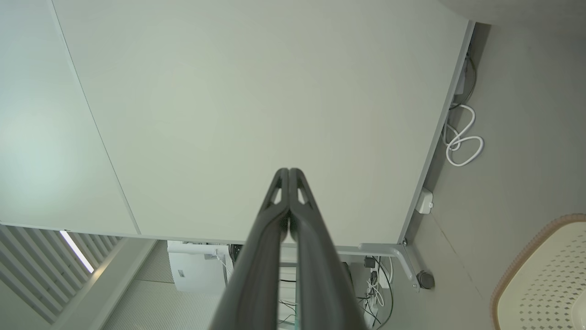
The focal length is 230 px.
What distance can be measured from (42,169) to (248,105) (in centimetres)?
88.5

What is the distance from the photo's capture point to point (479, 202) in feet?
2.03

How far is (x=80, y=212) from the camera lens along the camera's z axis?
3.071 ft

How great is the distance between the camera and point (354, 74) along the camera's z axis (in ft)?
2.09

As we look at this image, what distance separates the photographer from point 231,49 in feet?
2.03

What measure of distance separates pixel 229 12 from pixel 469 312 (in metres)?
1.08

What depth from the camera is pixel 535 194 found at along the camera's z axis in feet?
1.49

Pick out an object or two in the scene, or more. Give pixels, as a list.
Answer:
- basket (540, 275)

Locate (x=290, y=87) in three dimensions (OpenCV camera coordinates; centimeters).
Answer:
(0.0, -22.4, 66.3)

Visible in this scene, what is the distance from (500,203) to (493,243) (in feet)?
0.36

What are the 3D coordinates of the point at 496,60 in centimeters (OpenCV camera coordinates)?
(54.7, -27.4, 56.5)

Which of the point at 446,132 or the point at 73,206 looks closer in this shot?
the point at 446,132

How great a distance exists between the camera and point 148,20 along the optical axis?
1.922 ft

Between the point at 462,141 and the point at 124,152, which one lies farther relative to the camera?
the point at 124,152

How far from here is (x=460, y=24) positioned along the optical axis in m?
0.56

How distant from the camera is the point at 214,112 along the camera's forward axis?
70.7cm

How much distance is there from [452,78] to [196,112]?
77.6 cm

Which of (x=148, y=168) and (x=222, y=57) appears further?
(x=148, y=168)
